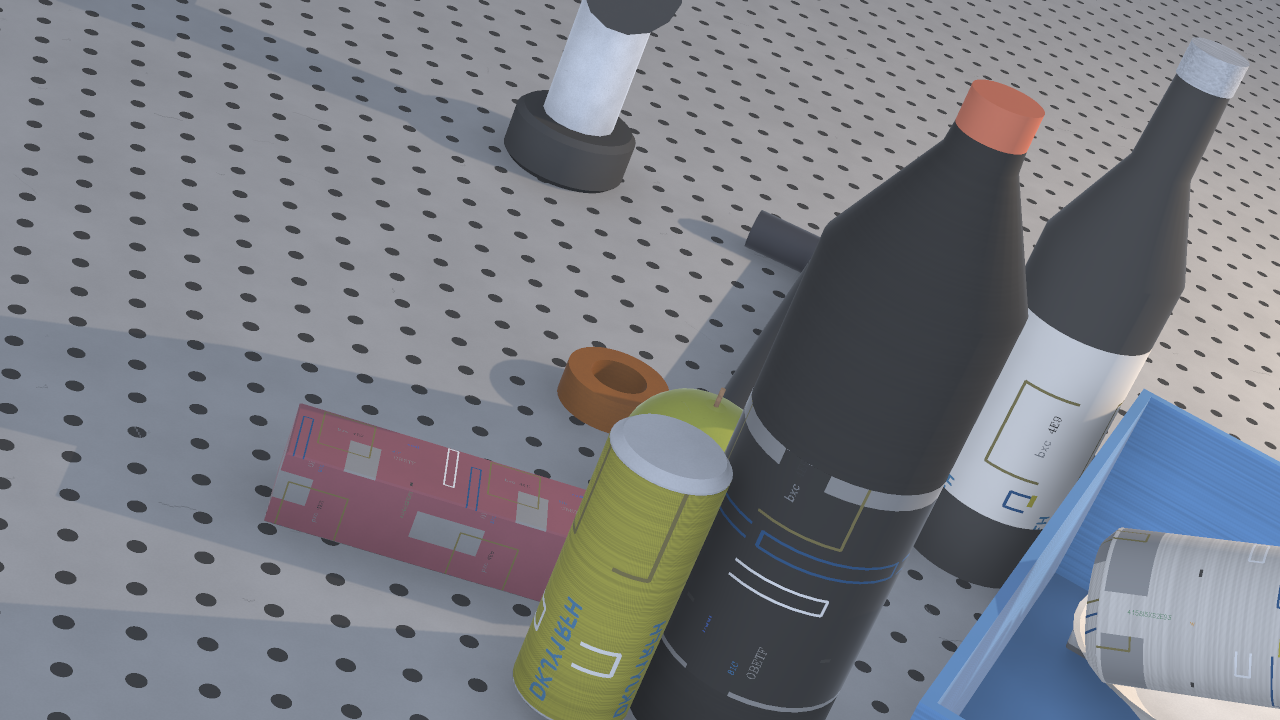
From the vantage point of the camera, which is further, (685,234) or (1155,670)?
(685,234)

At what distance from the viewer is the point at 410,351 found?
1137mm

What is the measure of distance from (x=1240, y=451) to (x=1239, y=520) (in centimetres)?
3.8

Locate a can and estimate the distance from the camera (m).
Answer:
(621, 569), 0.868 m

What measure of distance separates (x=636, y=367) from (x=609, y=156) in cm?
24.9

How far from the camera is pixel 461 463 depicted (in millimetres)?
987

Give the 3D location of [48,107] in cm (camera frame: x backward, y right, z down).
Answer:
(-123.0, -33.8, -14.4)

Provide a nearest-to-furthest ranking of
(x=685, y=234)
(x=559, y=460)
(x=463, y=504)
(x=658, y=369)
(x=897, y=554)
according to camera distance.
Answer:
(x=897, y=554), (x=463, y=504), (x=559, y=460), (x=658, y=369), (x=685, y=234)

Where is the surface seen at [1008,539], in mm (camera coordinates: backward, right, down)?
(-1124, 192, 94)

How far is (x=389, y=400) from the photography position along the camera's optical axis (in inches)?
42.82

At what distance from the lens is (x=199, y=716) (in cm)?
83.7

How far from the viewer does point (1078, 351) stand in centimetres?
107.1

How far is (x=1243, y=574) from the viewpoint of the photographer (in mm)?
884

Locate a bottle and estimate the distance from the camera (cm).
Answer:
(854, 427), 84.0 cm

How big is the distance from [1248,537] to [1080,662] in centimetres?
11.2

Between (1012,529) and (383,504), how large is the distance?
0.35m

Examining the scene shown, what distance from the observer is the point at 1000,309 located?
0.83m

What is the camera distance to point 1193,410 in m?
1.44

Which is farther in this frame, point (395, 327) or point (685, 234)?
point (685, 234)
